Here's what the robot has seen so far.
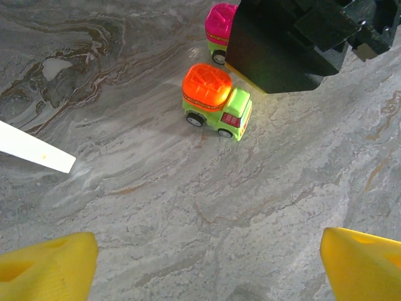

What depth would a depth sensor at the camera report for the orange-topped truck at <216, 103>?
149 mm
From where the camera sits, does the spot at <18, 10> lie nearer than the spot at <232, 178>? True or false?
false
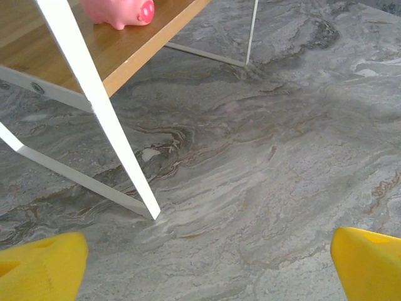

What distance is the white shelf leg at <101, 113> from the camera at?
130 mm
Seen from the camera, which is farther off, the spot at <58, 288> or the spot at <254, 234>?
the spot at <254, 234>
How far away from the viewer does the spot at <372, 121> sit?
327 mm
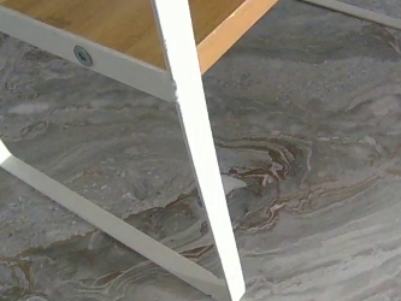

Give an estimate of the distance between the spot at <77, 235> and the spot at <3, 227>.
51 mm
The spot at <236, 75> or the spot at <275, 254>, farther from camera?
the spot at <236, 75>
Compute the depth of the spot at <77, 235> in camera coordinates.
299 mm
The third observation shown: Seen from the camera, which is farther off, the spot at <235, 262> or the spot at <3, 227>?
the spot at <3, 227>
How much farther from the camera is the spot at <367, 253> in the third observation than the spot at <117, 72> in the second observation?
129 mm
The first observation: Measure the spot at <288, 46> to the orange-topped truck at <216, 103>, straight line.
50 mm
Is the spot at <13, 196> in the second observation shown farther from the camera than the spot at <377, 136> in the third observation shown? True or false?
false
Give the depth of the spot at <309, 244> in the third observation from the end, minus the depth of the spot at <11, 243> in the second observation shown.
-77 mm
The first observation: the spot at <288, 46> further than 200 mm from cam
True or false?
false
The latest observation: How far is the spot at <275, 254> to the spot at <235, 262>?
56 mm
